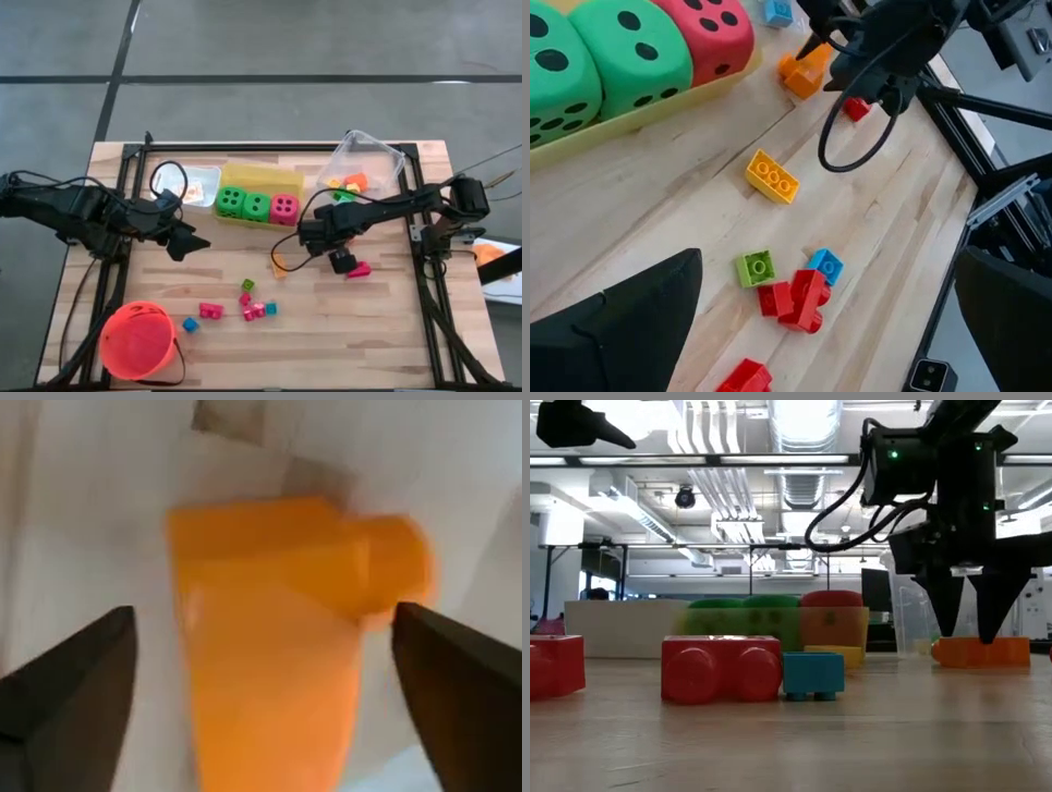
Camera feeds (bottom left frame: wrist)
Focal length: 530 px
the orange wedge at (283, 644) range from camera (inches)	4.1
